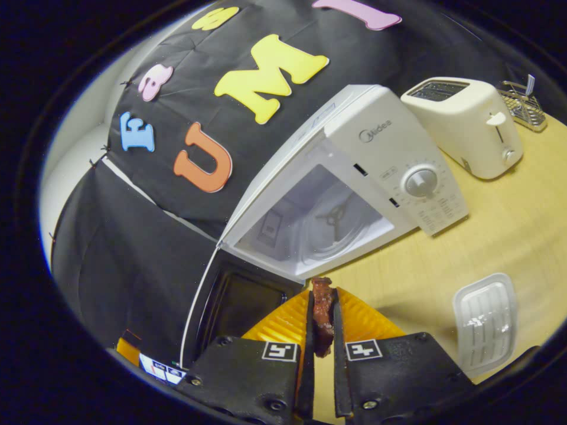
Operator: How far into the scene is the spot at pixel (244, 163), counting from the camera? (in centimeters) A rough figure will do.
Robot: 69 centimeters.
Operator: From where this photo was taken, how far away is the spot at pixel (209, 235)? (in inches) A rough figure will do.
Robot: 39 inches.
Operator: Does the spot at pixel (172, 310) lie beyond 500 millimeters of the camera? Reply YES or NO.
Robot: YES.
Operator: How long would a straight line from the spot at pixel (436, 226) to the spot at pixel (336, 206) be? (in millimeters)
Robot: 252 millimeters.
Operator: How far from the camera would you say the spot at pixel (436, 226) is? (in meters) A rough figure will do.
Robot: 0.20 meters.
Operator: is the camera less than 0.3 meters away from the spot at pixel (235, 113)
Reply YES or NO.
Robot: NO.
